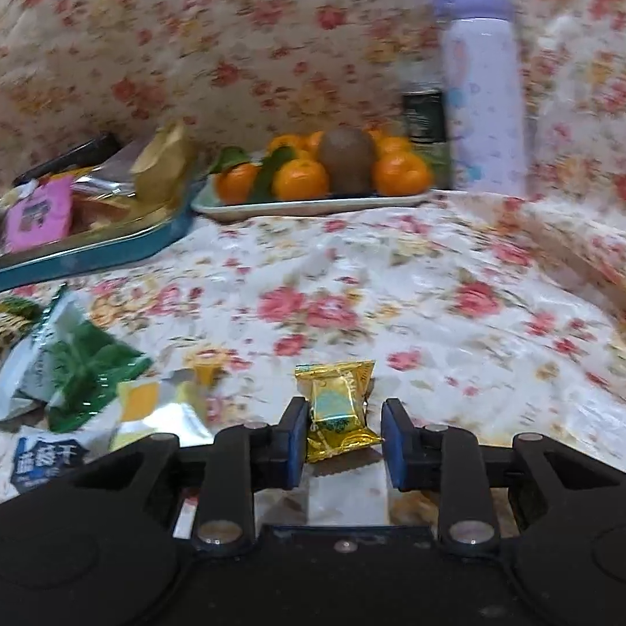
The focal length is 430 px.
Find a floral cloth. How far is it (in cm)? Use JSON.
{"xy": [453, 294], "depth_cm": 23.2}
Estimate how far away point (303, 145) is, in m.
0.382
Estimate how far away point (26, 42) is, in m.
0.275
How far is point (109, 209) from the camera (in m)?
0.298
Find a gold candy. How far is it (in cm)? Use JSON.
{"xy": [341, 412], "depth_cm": 13.6}
